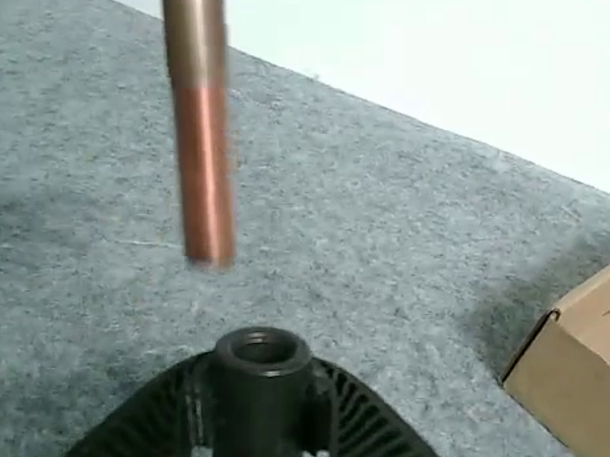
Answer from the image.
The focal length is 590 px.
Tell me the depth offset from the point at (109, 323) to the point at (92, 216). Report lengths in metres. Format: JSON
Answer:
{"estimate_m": 0.051}
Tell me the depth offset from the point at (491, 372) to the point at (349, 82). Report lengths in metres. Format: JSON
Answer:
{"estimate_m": 0.196}
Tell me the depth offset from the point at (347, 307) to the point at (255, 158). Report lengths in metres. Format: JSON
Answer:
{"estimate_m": 0.088}
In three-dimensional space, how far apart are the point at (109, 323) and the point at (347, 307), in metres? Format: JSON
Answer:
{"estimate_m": 0.111}
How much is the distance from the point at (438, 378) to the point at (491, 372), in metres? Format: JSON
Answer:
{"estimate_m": 0.028}
